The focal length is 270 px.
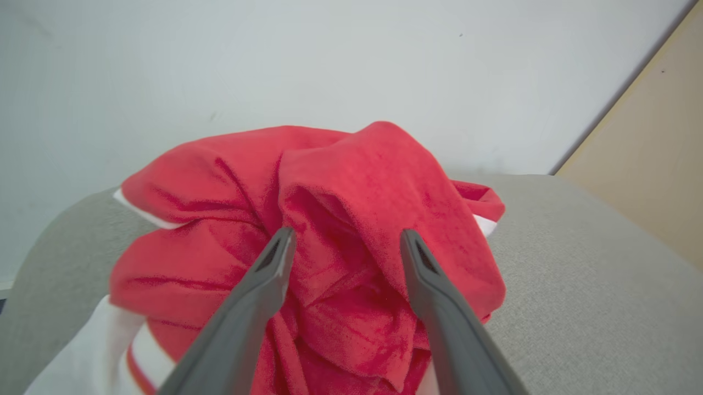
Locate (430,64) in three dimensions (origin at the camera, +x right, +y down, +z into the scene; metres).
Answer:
(0.132, -0.247, 0.427)

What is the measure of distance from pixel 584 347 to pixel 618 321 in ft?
0.245

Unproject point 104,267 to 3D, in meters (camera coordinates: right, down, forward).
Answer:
(-0.155, 0.032, 0.165)

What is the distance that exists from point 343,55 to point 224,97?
0.545 feet

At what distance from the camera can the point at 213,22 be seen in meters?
0.279

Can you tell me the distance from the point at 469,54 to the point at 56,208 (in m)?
0.651

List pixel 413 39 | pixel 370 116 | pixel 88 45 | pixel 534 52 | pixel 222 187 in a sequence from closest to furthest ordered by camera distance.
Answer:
1. pixel 222 187
2. pixel 88 45
3. pixel 413 39
4. pixel 370 116
5. pixel 534 52

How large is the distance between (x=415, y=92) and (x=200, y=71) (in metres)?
0.323

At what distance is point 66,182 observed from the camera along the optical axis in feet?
1.042

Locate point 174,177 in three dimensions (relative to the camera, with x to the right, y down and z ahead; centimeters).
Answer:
(-8.5, -1.9, 12.9)

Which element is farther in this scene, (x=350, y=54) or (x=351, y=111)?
(x=351, y=111)

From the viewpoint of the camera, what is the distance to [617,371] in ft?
0.624

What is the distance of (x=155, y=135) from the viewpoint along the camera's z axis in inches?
12.96

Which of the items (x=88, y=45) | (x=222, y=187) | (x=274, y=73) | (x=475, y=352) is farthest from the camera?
(x=274, y=73)

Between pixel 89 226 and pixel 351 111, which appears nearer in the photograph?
pixel 89 226

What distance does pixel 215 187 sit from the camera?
13.2 cm

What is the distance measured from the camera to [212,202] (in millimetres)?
131

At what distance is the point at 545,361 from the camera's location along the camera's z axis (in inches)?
7.00

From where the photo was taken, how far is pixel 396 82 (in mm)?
423

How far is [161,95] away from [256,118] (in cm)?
11.0

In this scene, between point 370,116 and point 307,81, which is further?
point 370,116

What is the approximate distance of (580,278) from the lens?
0.874 ft

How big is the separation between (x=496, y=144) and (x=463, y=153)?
0.110 metres
